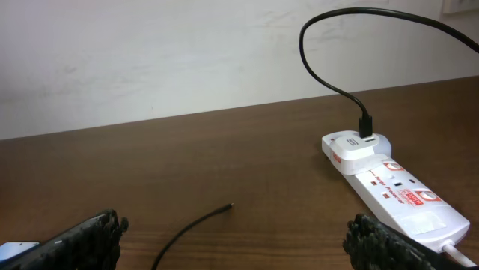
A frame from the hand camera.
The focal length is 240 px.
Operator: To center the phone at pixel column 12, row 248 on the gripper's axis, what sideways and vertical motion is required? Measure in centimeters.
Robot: It's 31.9 centimeters to the left and 21.7 centimeters down.
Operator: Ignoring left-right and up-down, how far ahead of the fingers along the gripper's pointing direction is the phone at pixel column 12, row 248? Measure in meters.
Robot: Approx. 0.170 meters.
